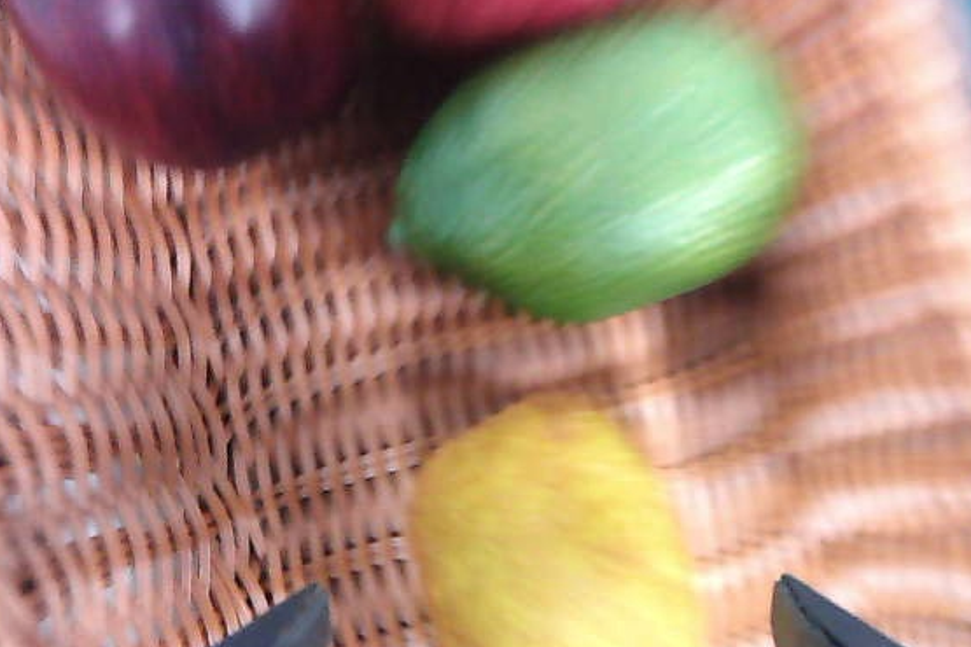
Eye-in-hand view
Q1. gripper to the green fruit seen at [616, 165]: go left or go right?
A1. Right.

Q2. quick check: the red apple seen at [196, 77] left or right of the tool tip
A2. Left.

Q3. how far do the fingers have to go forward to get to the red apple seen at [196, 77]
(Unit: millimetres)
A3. 52mm.

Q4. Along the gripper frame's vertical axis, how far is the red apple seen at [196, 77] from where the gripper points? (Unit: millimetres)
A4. 77mm up.

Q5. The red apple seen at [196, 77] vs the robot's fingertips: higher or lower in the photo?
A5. Higher.

